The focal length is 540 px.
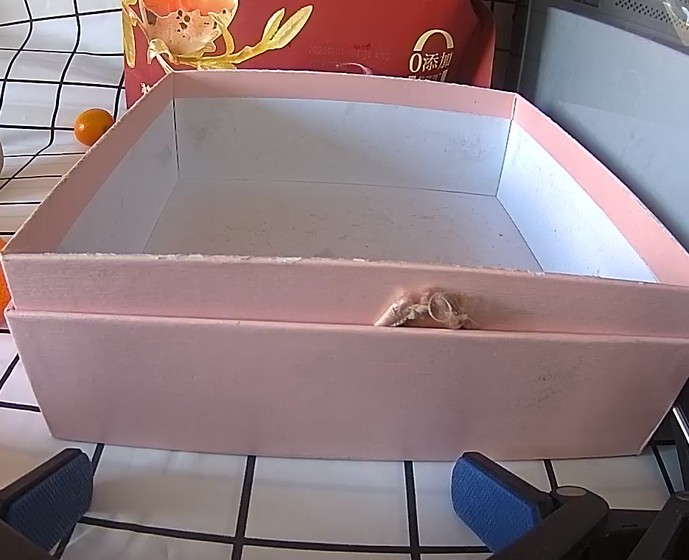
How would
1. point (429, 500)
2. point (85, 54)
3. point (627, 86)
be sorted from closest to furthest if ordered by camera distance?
point (429, 500) → point (627, 86) → point (85, 54)

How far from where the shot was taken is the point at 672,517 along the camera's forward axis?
72 mm

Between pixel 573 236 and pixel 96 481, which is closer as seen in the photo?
pixel 96 481

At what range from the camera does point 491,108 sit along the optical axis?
29.2cm

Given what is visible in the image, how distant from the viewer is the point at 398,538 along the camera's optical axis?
13.7 centimetres

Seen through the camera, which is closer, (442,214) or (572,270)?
(572,270)

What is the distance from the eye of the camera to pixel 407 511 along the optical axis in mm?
144

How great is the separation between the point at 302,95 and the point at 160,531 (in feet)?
0.746

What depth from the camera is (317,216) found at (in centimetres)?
27.9

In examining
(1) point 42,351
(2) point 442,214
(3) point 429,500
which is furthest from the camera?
(2) point 442,214

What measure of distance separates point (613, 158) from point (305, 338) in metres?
0.176

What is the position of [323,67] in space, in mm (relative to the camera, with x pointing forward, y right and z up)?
(291, -9, 118)

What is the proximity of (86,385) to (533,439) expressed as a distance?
131 mm

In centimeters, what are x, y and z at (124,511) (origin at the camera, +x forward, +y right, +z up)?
(13.3, -6.0, -6.4)

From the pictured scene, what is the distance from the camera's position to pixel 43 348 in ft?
0.417

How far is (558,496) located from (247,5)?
0.288 m

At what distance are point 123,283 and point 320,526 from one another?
0.082 m

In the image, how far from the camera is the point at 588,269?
0.211 meters

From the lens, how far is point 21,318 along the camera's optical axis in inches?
4.78

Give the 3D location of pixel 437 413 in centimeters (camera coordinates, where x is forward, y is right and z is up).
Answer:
(14.7, 2.6, -3.6)

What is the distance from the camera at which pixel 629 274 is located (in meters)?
0.179

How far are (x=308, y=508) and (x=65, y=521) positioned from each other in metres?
0.067

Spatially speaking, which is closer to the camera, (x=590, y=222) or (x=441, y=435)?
(x=441, y=435)
